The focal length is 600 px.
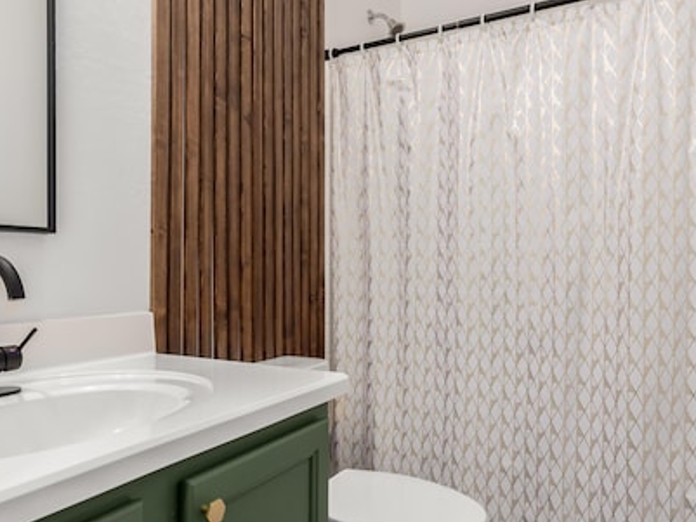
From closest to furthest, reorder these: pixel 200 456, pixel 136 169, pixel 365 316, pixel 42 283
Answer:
pixel 200 456 → pixel 42 283 → pixel 136 169 → pixel 365 316

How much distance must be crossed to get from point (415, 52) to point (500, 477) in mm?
1509

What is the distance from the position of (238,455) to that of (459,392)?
1.39 meters

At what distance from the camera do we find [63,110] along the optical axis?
121cm

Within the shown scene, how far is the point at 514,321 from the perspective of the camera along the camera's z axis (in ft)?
6.76

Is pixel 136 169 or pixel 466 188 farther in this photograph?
pixel 466 188

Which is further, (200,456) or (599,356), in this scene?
(599,356)

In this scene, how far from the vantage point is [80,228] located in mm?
1239

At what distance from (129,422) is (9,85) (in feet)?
2.22

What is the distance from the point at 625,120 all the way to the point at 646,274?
0.47 meters

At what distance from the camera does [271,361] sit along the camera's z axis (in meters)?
1.78

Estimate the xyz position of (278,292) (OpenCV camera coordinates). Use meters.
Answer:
(-0.22, 0.10, 1.85)

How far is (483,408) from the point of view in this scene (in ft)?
6.89

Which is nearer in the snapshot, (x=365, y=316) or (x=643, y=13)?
(x=643, y=13)

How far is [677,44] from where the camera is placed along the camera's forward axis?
1.89 metres

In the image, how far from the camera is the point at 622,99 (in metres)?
1.95

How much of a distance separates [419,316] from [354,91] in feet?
2.88

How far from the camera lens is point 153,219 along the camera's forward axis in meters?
1.40

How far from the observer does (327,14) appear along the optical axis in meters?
2.29

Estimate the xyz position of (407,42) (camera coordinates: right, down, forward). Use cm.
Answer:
(21, -79, 224)

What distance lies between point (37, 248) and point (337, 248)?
1.32 m

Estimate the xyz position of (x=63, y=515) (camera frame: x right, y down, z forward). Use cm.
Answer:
(-30, 26, 59)

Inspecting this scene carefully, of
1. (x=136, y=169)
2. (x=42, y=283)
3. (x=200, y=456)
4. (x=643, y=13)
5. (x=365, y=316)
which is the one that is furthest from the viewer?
(x=365, y=316)
